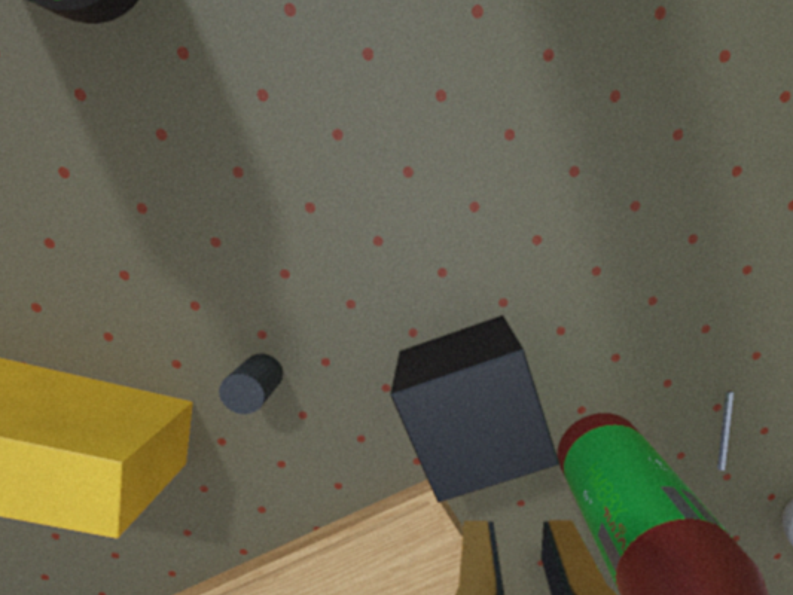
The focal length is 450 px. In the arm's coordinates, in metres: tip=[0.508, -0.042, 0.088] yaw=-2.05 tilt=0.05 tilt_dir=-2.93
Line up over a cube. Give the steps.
Cube: at (472, 409)
Spot straight below the gripper: (489, 427)
Error right in the image: about -0.008 m
Error up in the image: about 0.009 m
Image right, in the arm's axes = (cos(yaw), sin(yaw)) = (cos(-2.05), sin(-2.05)) = (-0.461, -0.887)
Image up, in the arm's axes = (-sin(yaw), cos(yaw)) = (0.887, -0.461)
Move = error right * image right + error up * image up = -0.008 * (-0.461, -0.887) + 0.009 * (0.887, -0.461) = (0.012, 0.003) m
Target = tip + move = (0.508, -0.042) + (0.012, 0.003) = (0.520, -0.039) m
Length of the move = sqrt(0.012^2 + 0.003^2) = 0.012 m
Lined up to begin with (within 0.02 m)? 0.012 < 0.02, so yes
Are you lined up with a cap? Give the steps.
Cap: at (250, 384)
Spot straight below the gripper: (489, 427)
Error right in the image: about -0.111 m
Error up in the image: about 0.011 m
Image right, in the arm's axes = (cos(yaw), sin(yaw)) = (cos(-2.05), sin(-2.05)) = (-0.461, -0.887)
Image up, in the arm's axes = (-sin(yaw), cos(yaw)) = (0.887, -0.461)
Move = error right * image right + error up * image up = -0.111 * (-0.461, -0.887) + 0.011 * (0.887, -0.461) = (0.061, 0.093) m
Target = tip + move = (0.508, -0.042) + (0.061, 0.093) = (0.569, 0.051) m
Length of the move = sqrt(0.061^2 + 0.093^2) = 0.111 m
Lined up (within 0.02 m)? 0.111 >= 0.02, so no
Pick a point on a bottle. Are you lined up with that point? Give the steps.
Bottle: at (682, 570)
Spot straight below the gripper: (489, 427)
Error right in the image: about 0.061 m
Error up in the image: about -0.029 m
Image right, in the arm's axes = (cos(yaw), sin(yaw)) = (cos(-2.05), sin(-2.05)) = (-0.461, -0.887)
Image up, in the arm's axes = (-sin(yaw), cos(yaw)) = (0.887, -0.461)
Move = error right * image right + error up * image up = 0.061 * (-0.461, -0.887) + (-0.029) * (0.887, -0.461) = (-0.054, -0.041) m
Target = tip + move = (0.508, -0.042) + (-0.054, -0.041) = (0.454, -0.083) m
Length of the move = sqrt((-0.054)^2 + (-0.041)^2) = 0.068 m
Lined up (within 0.02 m)? 0.068 >= 0.02, so no
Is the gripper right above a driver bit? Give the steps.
Driver bit: at (725, 429)
Spot straight below the gripper: (489, 427)
Error right in the image: about 0.144 m
Error up in the image: about -0.034 m
Image right, in the arm's axes = (cos(yaw), sin(yaw)) = (cos(-2.05), sin(-2.05)) = (-0.461, -0.887)
Image up, in the arm's axes = (-sin(yaw), cos(yaw)) = (0.887, -0.461)
Move = error right * image right + error up * image up = 0.144 * (-0.461, -0.887) + (-0.034) * (0.887, -0.461) = (-0.097, -0.112) m
Target = tip + move = (0.508, -0.042) + (-0.097, -0.112) = (0.411, -0.154) m
Length of the move = sqrt((-0.097)^2 + (-0.112)^2) = 0.148 m
Lined up (within 0.02 m)? 0.148 >= 0.02, so no
